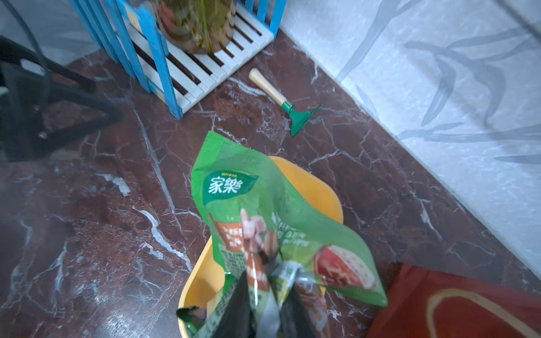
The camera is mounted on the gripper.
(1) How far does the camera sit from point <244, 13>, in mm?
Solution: approx. 428mm
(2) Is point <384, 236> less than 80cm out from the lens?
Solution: yes
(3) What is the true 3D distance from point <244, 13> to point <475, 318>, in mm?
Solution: approx. 596mm
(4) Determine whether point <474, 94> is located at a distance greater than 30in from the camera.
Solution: no
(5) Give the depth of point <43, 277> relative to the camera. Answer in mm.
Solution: approx. 239mm
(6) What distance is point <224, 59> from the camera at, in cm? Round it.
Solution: approx. 38cm
